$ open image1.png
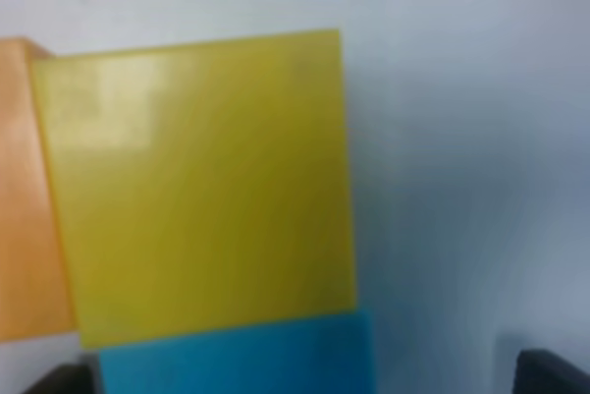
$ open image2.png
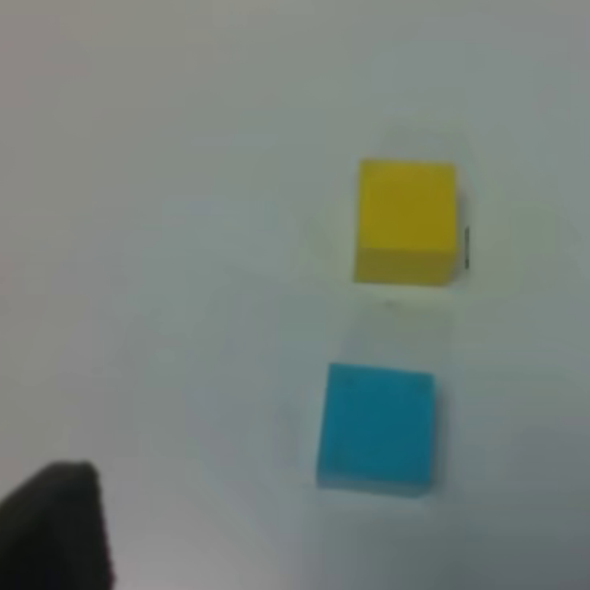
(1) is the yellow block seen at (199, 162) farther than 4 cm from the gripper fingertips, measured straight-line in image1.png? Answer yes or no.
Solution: yes
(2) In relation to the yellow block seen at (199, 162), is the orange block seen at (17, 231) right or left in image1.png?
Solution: left
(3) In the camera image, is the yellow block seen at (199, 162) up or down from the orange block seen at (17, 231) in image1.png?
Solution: up
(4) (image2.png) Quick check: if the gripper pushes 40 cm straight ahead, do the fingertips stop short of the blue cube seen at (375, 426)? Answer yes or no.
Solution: no
